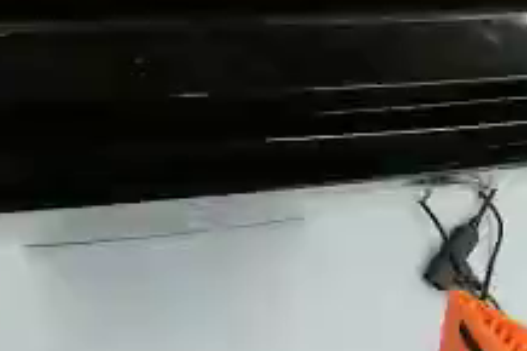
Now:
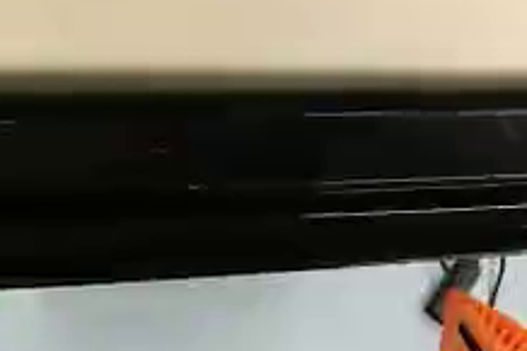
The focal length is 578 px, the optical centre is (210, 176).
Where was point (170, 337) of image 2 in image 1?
[170, 304]
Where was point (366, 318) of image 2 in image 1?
[365, 283]
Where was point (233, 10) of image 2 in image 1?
out of view
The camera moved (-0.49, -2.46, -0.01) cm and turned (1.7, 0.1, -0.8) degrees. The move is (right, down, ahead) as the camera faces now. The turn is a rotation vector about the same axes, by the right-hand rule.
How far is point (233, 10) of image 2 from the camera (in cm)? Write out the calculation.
In image 1: out of view, so can't triangulate
Depth by eye ≈ 13.6 cm
